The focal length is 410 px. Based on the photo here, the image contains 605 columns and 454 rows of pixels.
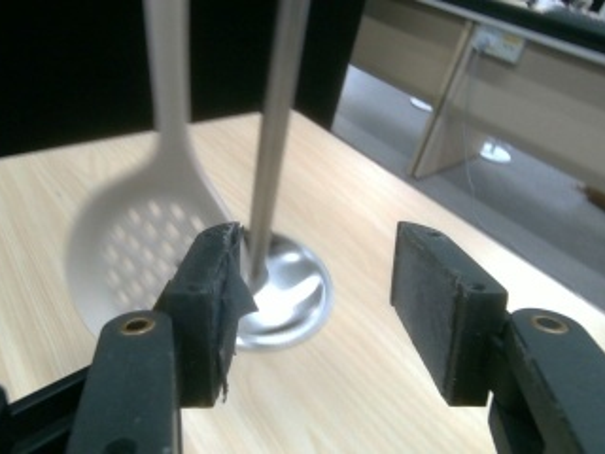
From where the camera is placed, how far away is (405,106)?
2.450 m

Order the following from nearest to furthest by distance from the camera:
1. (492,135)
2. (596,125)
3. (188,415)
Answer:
(188,415) → (596,125) → (492,135)

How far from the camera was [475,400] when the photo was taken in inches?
3.07

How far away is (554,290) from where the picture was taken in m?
0.450

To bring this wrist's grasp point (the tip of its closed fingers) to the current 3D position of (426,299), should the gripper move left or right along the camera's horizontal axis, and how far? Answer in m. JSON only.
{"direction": "right", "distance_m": 0.023}

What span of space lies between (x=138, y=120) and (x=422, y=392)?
678mm

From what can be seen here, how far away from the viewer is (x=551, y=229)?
1.734 meters

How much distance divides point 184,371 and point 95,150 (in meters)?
0.489

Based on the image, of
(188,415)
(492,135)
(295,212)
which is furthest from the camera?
(492,135)

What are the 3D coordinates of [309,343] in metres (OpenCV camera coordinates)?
(0.005, 0.095, 0.336)

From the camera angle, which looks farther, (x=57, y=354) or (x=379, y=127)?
(x=379, y=127)

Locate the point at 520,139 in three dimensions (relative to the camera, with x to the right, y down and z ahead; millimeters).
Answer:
(779, -315, 1506)

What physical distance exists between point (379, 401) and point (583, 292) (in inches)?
57.83

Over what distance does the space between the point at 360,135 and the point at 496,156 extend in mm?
713

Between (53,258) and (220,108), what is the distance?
579 millimetres

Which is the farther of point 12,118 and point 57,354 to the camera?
point 12,118

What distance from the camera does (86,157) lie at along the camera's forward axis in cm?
47.2

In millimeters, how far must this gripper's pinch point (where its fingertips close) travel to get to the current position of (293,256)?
290

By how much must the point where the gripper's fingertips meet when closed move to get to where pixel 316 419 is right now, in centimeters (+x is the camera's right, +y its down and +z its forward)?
(0.7, 12.9, 17.7)

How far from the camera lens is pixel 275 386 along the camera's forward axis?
0.990 ft

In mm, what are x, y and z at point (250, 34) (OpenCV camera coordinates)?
(-105, -383, 814)

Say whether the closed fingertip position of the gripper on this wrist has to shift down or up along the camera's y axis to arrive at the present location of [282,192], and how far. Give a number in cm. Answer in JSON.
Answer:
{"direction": "up", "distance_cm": 4.8}

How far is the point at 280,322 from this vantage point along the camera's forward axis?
340mm

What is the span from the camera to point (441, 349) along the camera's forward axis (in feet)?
0.261

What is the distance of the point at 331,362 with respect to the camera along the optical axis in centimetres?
32.7

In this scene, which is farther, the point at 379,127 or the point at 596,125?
the point at 379,127

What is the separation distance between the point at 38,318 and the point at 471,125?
5.368ft
